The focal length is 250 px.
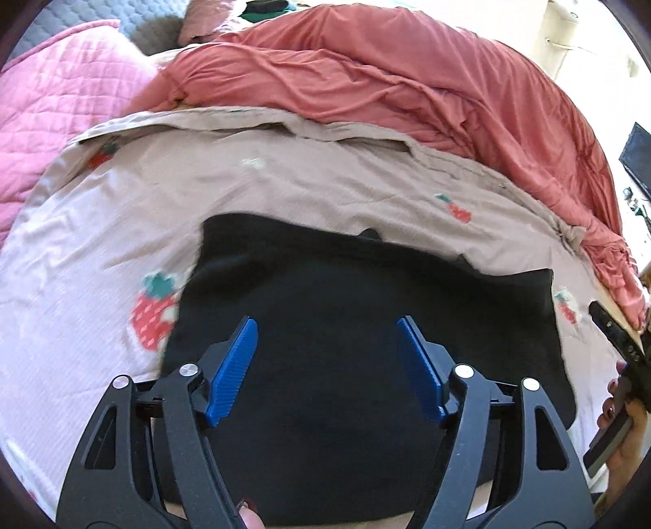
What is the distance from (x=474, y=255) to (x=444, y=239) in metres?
0.05

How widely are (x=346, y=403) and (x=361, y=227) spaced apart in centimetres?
18.6

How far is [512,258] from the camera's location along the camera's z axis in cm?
32.7

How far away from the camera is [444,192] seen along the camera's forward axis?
1.280ft

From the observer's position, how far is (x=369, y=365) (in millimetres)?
161

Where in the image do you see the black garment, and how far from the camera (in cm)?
[366, 309], 19.0 cm

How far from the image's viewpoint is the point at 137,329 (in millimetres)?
152

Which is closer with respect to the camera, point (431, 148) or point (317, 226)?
point (317, 226)

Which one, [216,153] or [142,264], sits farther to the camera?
[216,153]

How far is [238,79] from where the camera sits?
1.196 ft

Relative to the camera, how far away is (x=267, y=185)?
0.942 feet

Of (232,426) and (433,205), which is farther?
(433,205)

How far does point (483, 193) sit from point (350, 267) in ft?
1.29

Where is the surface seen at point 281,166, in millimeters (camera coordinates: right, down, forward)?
(-58, -125, 318)

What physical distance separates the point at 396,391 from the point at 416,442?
0.138 feet

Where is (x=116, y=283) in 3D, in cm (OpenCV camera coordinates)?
(-18.7, 2.1, 16.8)

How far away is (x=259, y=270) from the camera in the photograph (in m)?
0.19

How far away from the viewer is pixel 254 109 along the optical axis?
13.78 inches
